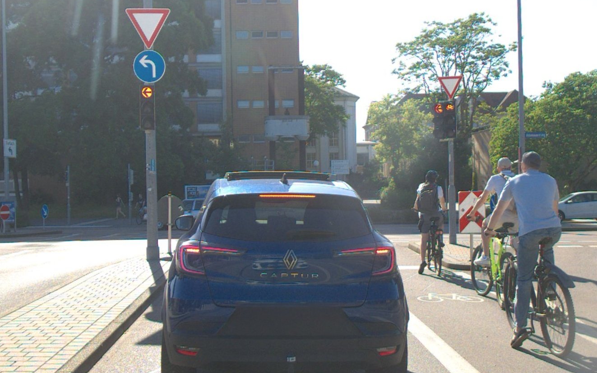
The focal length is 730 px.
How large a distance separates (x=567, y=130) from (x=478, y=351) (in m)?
38.3

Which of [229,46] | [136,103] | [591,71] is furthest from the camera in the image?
[229,46]

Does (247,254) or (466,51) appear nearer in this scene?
(247,254)

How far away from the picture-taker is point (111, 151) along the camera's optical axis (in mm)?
50363

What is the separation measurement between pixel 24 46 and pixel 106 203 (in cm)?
1262

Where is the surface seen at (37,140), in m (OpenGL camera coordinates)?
(-17.27, 2.91, -47.80)

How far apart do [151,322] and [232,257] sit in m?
3.55

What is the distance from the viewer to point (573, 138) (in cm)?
4238

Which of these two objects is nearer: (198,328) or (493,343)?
(198,328)

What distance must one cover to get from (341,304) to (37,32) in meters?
50.2

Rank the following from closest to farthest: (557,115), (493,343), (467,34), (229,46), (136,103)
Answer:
(493,343) → (557,115) → (136,103) → (467,34) → (229,46)

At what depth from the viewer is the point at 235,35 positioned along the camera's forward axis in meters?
79.3

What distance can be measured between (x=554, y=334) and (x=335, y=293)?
3.66 meters

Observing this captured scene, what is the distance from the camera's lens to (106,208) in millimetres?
53213

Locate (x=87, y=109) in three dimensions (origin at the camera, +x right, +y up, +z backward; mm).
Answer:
(-14556, 5073, -49956)

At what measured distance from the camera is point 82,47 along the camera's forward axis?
50605 mm

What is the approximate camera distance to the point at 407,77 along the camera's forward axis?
7109 cm

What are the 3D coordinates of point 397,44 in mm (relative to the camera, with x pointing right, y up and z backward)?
(9283, 12738, -68613)

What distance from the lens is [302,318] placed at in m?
4.88

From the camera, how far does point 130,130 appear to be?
52.4m

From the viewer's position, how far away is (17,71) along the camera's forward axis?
5005 centimetres

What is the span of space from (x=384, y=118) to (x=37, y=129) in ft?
136
